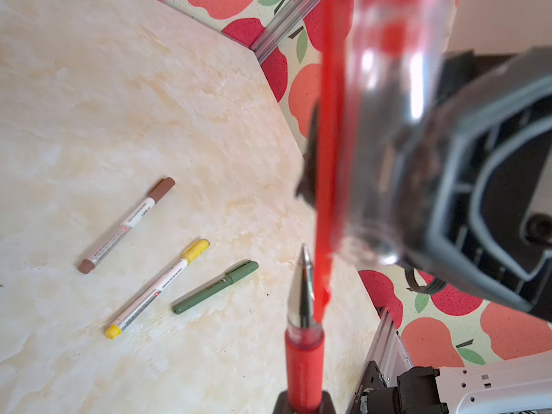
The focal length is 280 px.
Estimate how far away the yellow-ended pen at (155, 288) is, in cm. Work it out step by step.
Actual size ≈ 13.9 cm
Edges: (107, 337), (205, 239)
Size in the image = √((205 - 107)² + (337 - 239)²) = 139 px
Depth = focal length · actual size / size in the image = 280 · 13.9 / 139 = 28.0 cm
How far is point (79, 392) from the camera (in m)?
0.211
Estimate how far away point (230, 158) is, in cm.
46.4
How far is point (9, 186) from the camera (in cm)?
22.3
